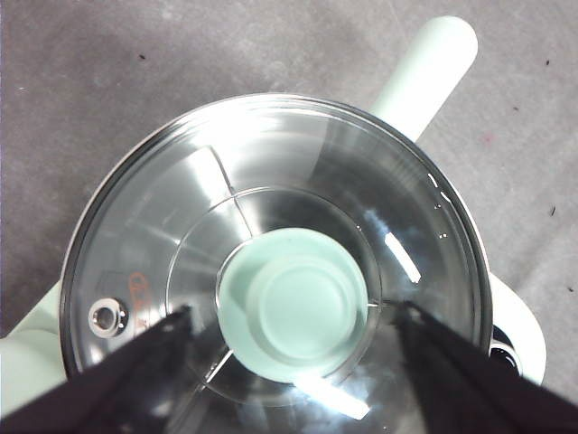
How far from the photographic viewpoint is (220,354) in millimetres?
169

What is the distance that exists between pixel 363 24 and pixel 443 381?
0.306 meters

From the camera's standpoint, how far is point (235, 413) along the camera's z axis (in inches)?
6.61

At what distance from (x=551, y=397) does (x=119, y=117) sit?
0.302m

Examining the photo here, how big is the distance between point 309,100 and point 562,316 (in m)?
0.282

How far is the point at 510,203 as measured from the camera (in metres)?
0.324

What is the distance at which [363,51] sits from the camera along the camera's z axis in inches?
12.87

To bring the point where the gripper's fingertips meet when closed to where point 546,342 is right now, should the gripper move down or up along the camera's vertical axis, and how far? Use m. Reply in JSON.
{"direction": "down", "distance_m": 0.065}

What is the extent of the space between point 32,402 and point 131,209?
88mm

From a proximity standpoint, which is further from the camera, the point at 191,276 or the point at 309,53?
the point at 309,53

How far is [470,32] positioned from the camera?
206 millimetres

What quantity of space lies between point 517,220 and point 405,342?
10.12 inches

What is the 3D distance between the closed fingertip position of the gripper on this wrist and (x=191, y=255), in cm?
6.6

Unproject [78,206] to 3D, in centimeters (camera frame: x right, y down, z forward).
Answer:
(-15.1, -0.8, 28.6)

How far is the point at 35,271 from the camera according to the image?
278mm

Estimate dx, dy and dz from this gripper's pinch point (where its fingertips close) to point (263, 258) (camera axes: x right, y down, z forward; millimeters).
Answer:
(-11, -17, 1)

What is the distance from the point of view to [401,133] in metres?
0.161

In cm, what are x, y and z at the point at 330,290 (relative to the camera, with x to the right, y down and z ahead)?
(1.0, 2.0, 11.3)

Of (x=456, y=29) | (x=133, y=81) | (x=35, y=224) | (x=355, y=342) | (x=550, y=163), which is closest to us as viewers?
(x=355, y=342)

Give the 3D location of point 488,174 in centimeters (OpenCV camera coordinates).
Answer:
(15.2, -3.4, 32.6)

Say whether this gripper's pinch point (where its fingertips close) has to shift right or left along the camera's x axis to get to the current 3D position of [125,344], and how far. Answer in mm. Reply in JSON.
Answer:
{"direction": "left", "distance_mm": 41}

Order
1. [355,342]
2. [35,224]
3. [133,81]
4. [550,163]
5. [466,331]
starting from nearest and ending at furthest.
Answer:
[355,342]
[466,331]
[35,224]
[133,81]
[550,163]

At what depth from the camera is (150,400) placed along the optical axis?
0.095 metres

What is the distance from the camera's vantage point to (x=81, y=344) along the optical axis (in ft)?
0.468

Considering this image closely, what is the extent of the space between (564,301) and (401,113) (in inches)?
9.01

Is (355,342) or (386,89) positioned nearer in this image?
(355,342)

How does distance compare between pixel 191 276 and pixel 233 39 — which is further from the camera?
pixel 233 39
